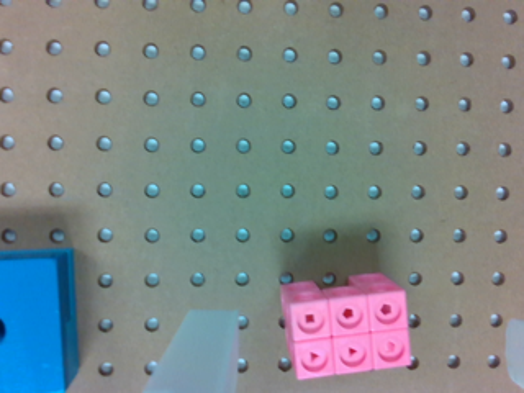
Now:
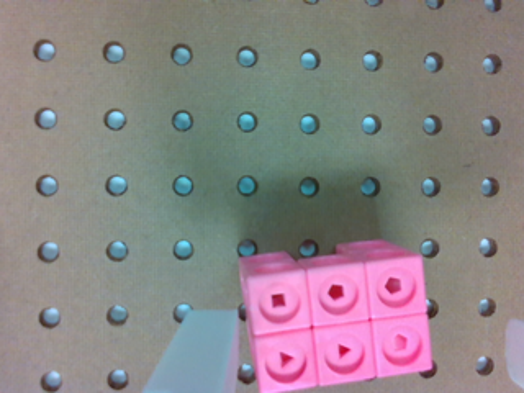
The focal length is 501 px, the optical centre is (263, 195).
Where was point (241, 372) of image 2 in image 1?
[280, 363]
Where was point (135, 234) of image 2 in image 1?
[209, 268]
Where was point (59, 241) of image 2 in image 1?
[159, 273]
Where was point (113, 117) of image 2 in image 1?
[196, 188]
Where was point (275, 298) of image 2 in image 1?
[308, 317]
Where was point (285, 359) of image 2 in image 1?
[314, 356]
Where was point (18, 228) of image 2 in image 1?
[132, 264]
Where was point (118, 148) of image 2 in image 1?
[199, 209]
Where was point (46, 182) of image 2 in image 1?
[151, 232]
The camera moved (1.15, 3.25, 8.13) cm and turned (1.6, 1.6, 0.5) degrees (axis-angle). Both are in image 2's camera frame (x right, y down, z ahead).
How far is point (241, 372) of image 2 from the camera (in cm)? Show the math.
In image 1: (280, 363)
Lens distortion: small
With the camera's turn undone = (280, 363) rotated by (-1.6, -1.6, -0.5) degrees = (268, 379)
Parallax in x = 268 - 241 = 27 px
Pixels from centre = 268 - 263 = 5 px
Depth = (focal length * move right - pixels from centre * move ahead) / parallax = (501 * 1.15 - 5 * 8.13) / 27 = (576.15 - 40.65) / 27 = 535.5 / 27 = 19.8 cm
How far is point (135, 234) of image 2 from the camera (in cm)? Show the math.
In image 1: (209, 268)
Lens distortion: small
With the camera's turn undone = (209, 268) rotated by (-1.6, -1.6, -0.5) degrees = (195, 283)
Parallax in x = 195 - 135 = 60 px
Pixels from centre = 195 - 263 = -68 px
Depth = (focal length * move right - pixels from centre * move ahead) / parallax = (501 * 1.15 - (-68) * 8.13) / 60 = (576.15 - (-552.84)) / 60 = 1128.99 / 60 = 18.8 cm
